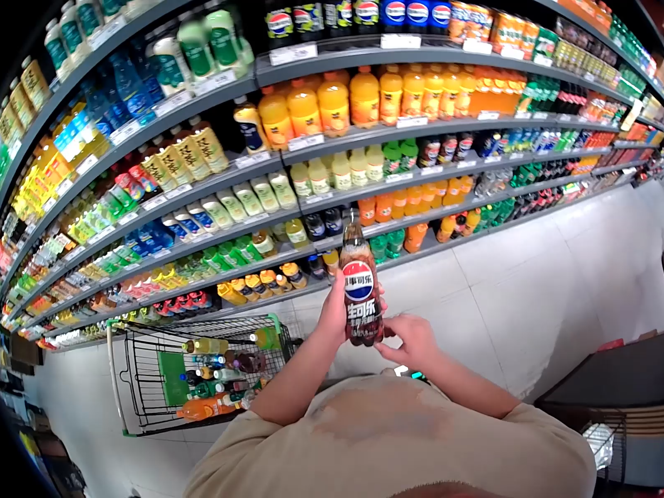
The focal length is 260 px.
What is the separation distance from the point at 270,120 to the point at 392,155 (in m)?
0.455

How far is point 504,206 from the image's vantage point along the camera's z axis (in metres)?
1.360

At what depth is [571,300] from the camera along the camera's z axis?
1.356 metres

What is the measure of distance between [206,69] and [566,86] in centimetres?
129.7

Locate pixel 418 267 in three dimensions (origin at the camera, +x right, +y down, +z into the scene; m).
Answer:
(0.593, 0.128, 1.693)

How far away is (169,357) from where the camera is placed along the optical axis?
0.972 meters

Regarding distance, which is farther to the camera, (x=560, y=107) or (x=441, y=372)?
(x=560, y=107)

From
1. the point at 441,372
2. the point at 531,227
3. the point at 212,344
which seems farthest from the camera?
the point at 531,227

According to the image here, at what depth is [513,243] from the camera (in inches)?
58.75

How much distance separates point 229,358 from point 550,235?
2323mm

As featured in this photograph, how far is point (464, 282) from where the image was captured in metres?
1.553

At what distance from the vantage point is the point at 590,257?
1.513 m

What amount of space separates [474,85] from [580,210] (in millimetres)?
2205

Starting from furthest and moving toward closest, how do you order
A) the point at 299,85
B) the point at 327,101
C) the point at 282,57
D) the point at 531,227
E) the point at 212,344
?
the point at 531,227 → the point at 212,344 → the point at 327,101 → the point at 299,85 → the point at 282,57

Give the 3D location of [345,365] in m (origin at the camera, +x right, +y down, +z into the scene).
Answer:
(0.067, 0.693, 1.409)

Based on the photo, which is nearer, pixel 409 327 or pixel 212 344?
pixel 409 327

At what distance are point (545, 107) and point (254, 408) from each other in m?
1.395

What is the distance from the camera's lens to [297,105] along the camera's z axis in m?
0.601

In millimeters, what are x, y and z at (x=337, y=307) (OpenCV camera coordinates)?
(8, 97, 419)

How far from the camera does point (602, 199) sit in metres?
1.565

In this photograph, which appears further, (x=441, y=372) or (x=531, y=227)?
(x=531, y=227)

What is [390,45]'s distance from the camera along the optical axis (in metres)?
0.452

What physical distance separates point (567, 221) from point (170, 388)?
307.2 centimetres
